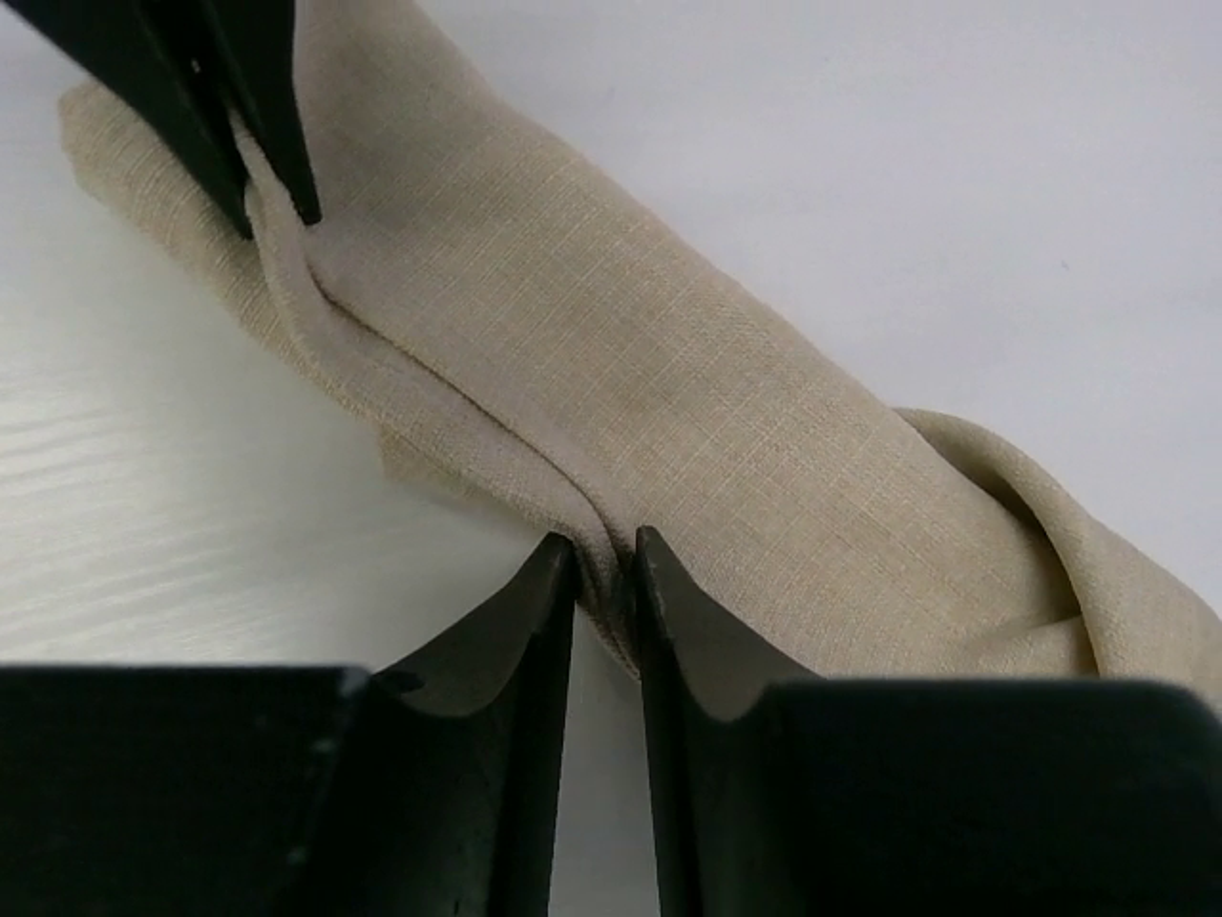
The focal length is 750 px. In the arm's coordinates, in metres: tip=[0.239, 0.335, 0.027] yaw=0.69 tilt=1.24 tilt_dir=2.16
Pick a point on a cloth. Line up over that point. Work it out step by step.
Cloth: pixel (545, 358)
Going straight down, the gripper lands at: (599, 547)
Error right in the image ≈ -0.012 m
Error up in the image ≈ 0.041 m
Image right, in the arm's axes = (cos(yaw), sin(yaw)) = (cos(0.69), sin(0.69)) = (0.771, 0.637)
Image up, in the arm's axes = (-sin(yaw), cos(yaw)) = (-0.637, 0.771)
Move = error right × image right + error up × image up = -0.012 × (0.771, 0.637) + 0.041 × (-0.637, 0.771) = (-0.035, 0.024) m
New position = tip + move = (0.239, 0.335) + (-0.035, 0.024) = (0.204, 0.359) m
Distance to move = √((-0.035)² + 0.024²) = 0.042 m
Lined up to begin with (within 0.02 m)? 0.042 ≥ 0.02, so no
